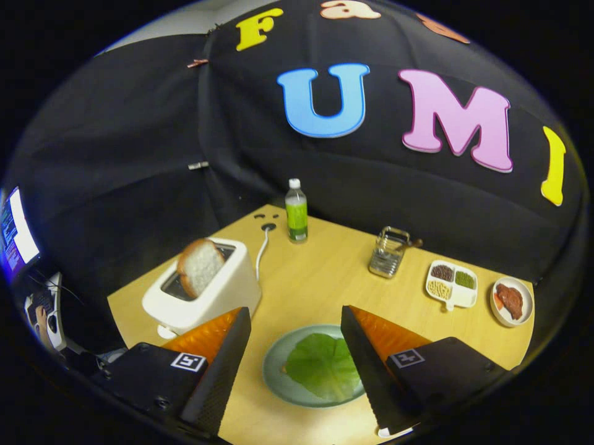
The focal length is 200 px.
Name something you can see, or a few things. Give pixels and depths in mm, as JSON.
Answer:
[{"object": "pale plate", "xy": [275, 364], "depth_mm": 254}]

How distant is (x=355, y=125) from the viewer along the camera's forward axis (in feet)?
1.756

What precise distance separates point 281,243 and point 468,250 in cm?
63.1

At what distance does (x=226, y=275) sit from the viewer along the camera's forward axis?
287mm

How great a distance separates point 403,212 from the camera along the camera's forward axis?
581 millimetres

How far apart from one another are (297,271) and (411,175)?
1.487ft

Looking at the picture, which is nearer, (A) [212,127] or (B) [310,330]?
(B) [310,330]

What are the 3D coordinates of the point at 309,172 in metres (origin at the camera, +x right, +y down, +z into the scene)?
(0.044, -0.209, 0.719)

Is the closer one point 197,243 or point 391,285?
point 197,243

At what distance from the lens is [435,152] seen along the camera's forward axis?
0.437 metres

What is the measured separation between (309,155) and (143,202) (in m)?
0.751

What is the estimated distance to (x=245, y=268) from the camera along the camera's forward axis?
342mm

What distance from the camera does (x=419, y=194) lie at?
52.3 centimetres

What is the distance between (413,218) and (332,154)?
13.96 inches

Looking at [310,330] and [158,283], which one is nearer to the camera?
[158,283]

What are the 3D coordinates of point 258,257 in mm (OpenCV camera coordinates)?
(-108, 113, 558)

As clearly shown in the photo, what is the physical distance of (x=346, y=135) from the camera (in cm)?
56.8

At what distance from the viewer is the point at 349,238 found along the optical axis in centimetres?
64.0
